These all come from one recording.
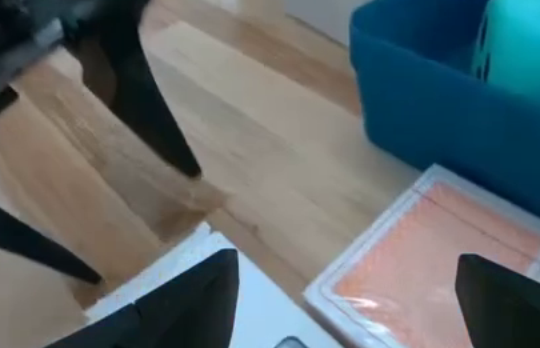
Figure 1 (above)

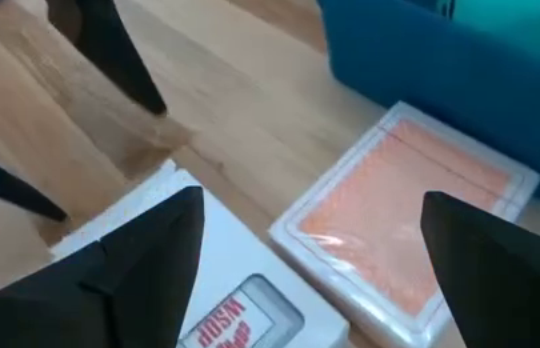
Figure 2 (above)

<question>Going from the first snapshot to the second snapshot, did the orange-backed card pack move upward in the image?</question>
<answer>yes</answer>
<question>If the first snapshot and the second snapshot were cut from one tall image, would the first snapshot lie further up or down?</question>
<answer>up</answer>
